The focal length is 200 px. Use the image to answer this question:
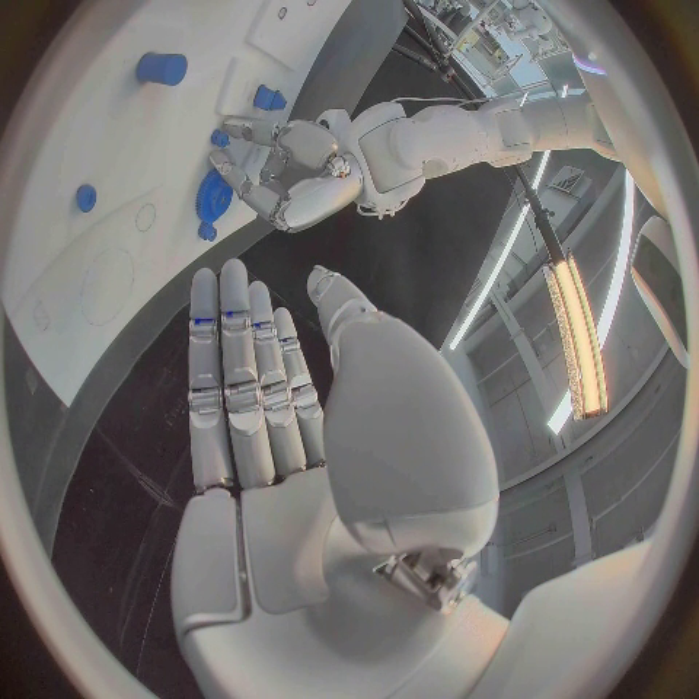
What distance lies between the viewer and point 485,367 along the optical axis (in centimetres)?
242.5

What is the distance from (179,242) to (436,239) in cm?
110.0

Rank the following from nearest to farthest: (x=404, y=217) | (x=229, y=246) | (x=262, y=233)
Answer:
(x=229, y=246), (x=262, y=233), (x=404, y=217)

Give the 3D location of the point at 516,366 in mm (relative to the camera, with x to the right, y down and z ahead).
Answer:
(2215, 177, 1923)

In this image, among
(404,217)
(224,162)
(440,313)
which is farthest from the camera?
(440,313)

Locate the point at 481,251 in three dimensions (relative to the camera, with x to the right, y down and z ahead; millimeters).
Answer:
(866, -489, 989)

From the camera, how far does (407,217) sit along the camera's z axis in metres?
0.876

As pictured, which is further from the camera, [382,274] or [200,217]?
[382,274]

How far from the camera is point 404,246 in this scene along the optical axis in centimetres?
93.7

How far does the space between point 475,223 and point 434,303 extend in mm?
477

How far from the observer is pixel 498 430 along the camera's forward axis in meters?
2.045

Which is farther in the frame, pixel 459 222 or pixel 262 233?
pixel 459 222

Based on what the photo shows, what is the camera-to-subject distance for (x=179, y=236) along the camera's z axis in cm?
17.6

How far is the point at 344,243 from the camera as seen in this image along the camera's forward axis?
2.895 feet

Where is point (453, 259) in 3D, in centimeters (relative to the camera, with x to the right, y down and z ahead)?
(64.5, -41.4, 99.1)

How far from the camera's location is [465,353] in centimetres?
266.4

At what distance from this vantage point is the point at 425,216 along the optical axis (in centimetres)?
88.0

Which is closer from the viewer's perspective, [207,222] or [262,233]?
[207,222]

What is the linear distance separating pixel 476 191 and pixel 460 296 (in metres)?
0.530

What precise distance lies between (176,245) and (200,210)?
0.149 ft

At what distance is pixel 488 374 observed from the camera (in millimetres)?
2284

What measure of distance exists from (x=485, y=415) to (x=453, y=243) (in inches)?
83.19

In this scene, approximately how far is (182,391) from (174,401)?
0.156 feet
